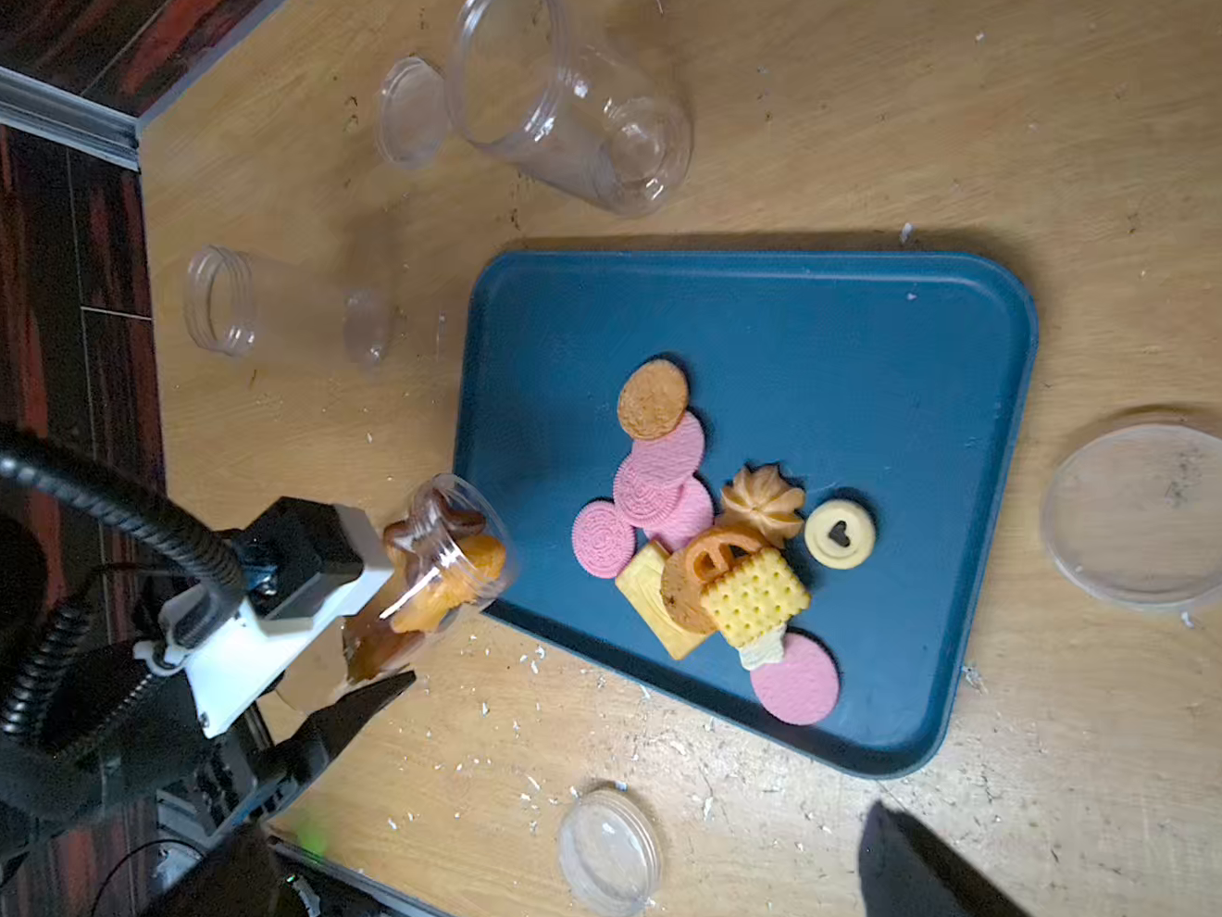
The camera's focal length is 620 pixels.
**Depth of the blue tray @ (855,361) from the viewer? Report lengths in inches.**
Approximately 11.3 inches.

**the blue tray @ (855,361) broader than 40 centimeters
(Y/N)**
N.

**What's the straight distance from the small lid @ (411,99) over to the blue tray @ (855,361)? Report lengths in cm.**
Approximately 35.9 centimeters.

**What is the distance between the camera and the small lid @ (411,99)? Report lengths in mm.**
Approximately 447 millimeters.

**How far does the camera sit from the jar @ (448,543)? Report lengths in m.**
Approximately 0.283 meters.

